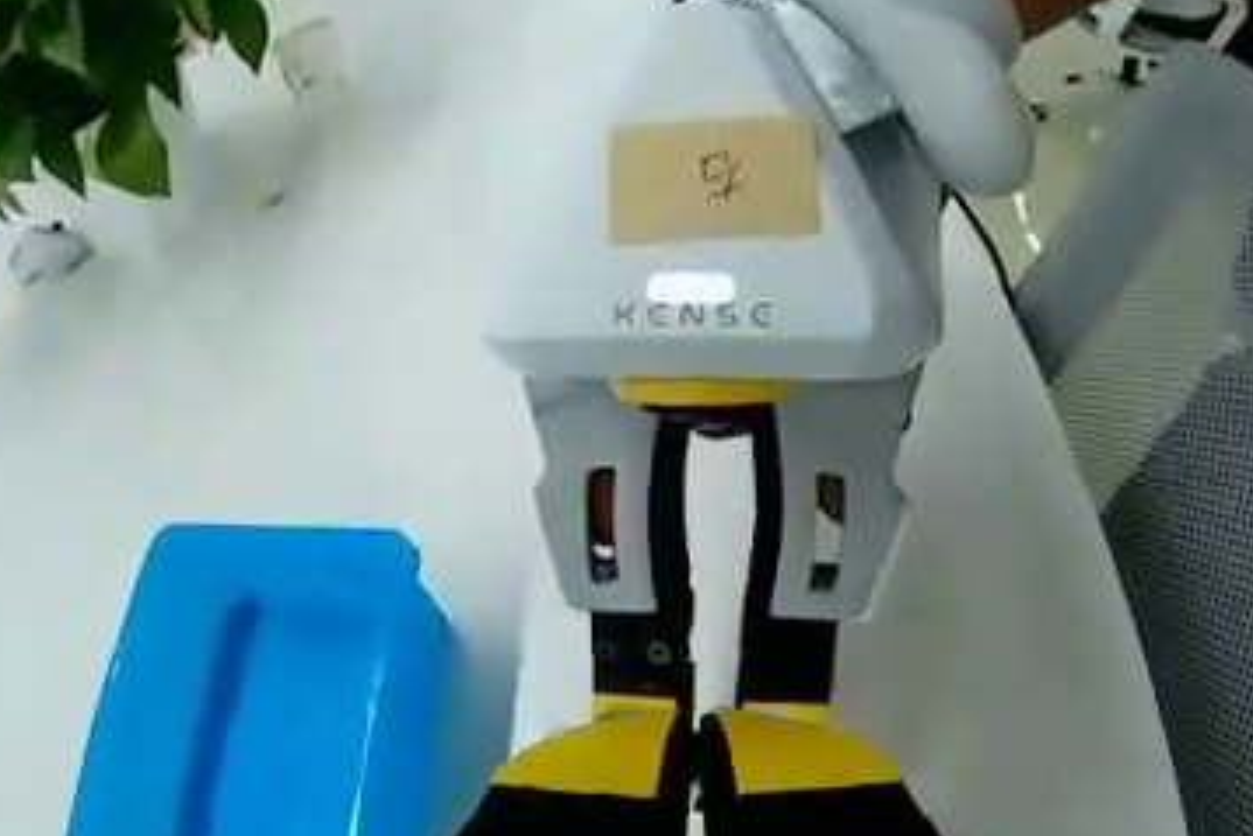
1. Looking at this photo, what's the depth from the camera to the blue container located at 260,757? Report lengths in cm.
22 centimetres
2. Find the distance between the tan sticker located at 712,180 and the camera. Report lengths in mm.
84 millimetres
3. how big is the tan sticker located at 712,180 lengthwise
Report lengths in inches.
1 inch
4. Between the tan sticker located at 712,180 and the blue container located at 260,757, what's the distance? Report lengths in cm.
27 centimetres
